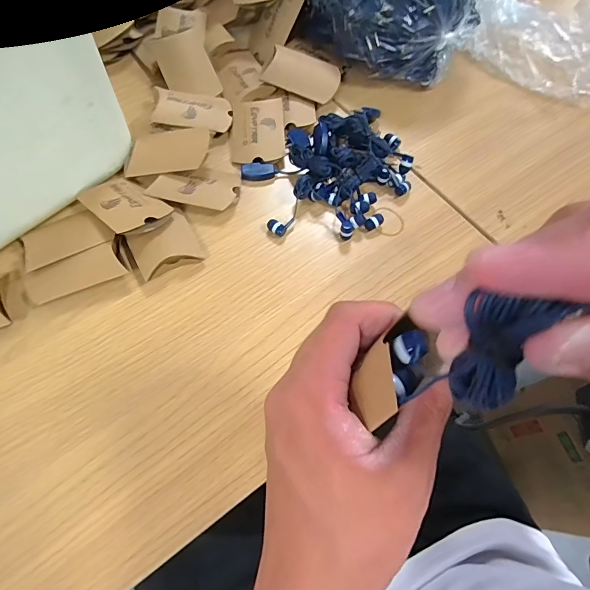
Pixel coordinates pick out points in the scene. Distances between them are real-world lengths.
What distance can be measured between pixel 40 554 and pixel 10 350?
0.159 metres

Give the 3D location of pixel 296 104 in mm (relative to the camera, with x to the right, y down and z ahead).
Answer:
(2, -219, 451)

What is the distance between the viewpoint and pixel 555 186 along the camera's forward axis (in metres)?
0.423

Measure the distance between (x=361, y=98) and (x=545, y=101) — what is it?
0.773 ft

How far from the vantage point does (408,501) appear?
0.488 ft

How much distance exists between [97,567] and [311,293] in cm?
25.3

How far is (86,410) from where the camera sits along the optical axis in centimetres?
30.8

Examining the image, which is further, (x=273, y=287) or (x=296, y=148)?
(x=296, y=148)

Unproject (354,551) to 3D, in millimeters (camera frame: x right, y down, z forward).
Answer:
(22, 97, 148)

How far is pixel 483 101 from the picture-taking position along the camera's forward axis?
0.471m

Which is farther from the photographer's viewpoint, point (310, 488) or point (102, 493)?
point (102, 493)

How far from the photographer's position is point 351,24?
447mm

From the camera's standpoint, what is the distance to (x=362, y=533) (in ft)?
0.485

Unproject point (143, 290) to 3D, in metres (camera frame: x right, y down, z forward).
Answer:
(-0.137, -0.004, 0.354)

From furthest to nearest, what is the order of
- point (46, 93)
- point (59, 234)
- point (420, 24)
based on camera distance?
1. point (420, 24)
2. point (59, 234)
3. point (46, 93)

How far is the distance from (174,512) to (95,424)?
0.090m

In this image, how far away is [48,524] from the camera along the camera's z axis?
274 mm

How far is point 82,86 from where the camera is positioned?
0.324 m

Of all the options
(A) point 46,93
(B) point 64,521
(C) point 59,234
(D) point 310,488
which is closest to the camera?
(D) point 310,488

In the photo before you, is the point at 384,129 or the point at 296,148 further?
the point at 384,129

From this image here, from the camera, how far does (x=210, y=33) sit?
1.598 feet

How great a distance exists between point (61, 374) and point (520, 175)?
0.492m

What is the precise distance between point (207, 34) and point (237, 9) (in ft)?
0.154
